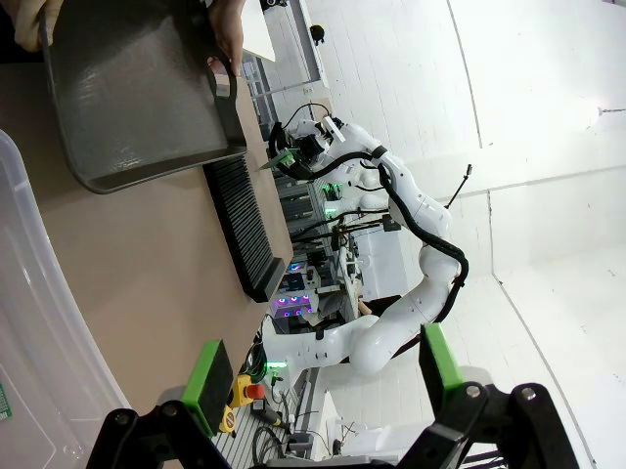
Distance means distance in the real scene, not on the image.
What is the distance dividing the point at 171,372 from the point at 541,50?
192.21 inches

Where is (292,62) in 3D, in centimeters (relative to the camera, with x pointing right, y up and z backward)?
(-22.3, 202.3, -368.9)

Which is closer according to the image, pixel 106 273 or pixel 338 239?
pixel 106 273

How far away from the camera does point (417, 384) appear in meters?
3.445

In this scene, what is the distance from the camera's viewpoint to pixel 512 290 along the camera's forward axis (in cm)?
413.6

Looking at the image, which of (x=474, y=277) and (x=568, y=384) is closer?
(x=568, y=384)

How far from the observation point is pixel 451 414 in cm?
9.4

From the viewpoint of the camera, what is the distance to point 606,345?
8.818 ft

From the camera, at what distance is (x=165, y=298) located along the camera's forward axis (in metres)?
0.488

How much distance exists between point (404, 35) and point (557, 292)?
3.688m

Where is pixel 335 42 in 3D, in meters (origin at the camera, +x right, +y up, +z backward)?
(0.265, 2.332, -3.744)

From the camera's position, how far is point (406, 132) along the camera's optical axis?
4.064 m

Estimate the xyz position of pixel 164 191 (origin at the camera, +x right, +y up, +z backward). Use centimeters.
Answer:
(-23.8, 7.9, -53.4)

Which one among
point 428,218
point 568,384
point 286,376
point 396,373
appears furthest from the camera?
point 396,373

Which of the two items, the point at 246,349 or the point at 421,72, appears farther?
the point at 421,72

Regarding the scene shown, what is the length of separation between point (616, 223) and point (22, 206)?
6.089 meters

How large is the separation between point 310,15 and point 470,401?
4.467 m

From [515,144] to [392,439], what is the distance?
3980 mm

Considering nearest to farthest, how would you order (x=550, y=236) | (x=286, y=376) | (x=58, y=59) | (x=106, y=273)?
(x=58, y=59)
(x=106, y=273)
(x=286, y=376)
(x=550, y=236)

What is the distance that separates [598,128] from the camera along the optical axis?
11.485 feet

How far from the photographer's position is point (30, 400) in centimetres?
22.9

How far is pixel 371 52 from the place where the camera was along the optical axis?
3.732m

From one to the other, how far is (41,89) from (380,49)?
13.570 ft
